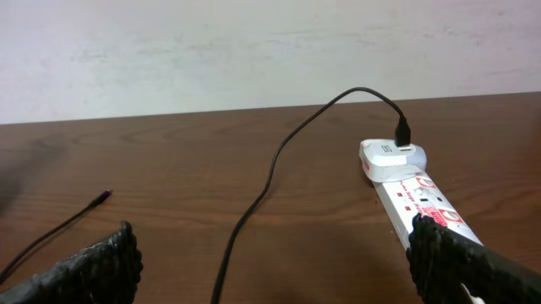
Tell which is farther away: the spot at (370, 248) or the spot at (488, 60).
Options: the spot at (370, 248) | the spot at (488, 60)
Answer: the spot at (488, 60)
Tell which is farther away: the spot at (490, 73) or the spot at (341, 258).
Options: the spot at (341, 258) | the spot at (490, 73)
Answer: the spot at (490, 73)
Tell which is farther away: the spot at (416, 152) or the spot at (432, 54).
Options: the spot at (432, 54) | the spot at (416, 152)
Answer: the spot at (432, 54)
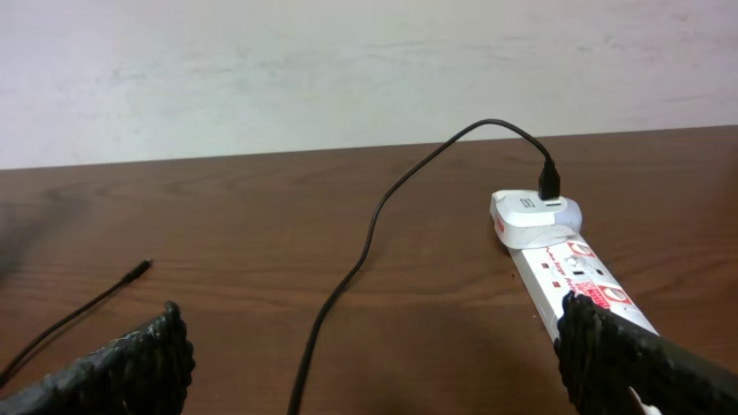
Tell which is farther away: the spot at (622, 312) or the spot at (708, 251).
Options: the spot at (622, 312) | the spot at (708, 251)
Answer: the spot at (708, 251)
Tell which is farther away: the spot at (72, 295) or the spot at (173, 203).
Options: the spot at (72, 295) | the spot at (173, 203)
Answer: the spot at (173, 203)
Tell which is farther away: the spot at (437, 238) or the spot at (183, 195).
Options: the spot at (437, 238) | the spot at (183, 195)
Answer: the spot at (183, 195)
